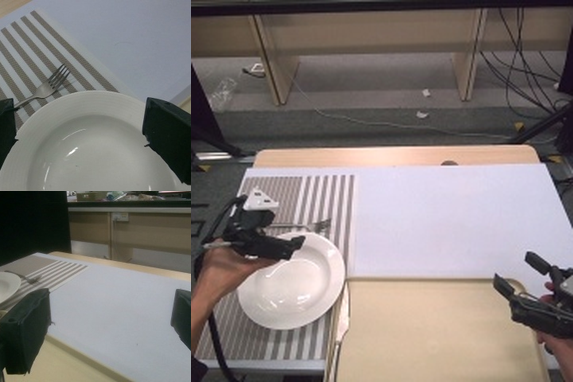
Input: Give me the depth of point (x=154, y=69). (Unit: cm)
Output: 28.6
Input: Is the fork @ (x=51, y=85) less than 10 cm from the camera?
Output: No
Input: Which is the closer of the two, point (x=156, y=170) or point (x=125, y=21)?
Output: point (x=156, y=170)
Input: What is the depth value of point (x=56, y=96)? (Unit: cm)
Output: 25.6
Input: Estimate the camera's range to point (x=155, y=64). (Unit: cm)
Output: 29.0
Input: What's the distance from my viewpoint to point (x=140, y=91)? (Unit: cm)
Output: 26.8
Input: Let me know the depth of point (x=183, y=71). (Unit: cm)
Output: 28.7
